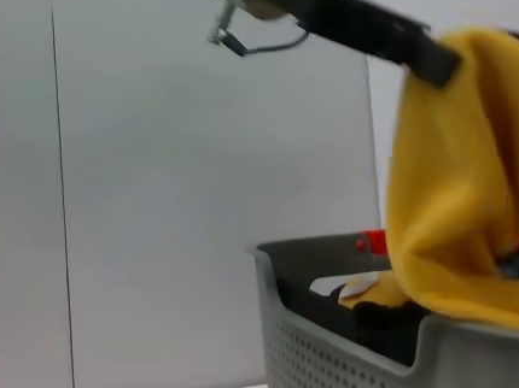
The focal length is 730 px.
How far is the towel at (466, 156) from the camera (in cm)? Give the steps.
True size: about 15.3 cm
Edges: (444, 315), (484, 30)
Size in the image = sqrt((484 - 444)^2 + (315 - 30)^2) = 288 px
Distance = focal length * true size / size in the image = 730 * 15.3 / 288 = 38.8 cm
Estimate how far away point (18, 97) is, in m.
0.796
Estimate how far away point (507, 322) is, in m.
0.358
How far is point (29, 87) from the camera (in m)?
0.800
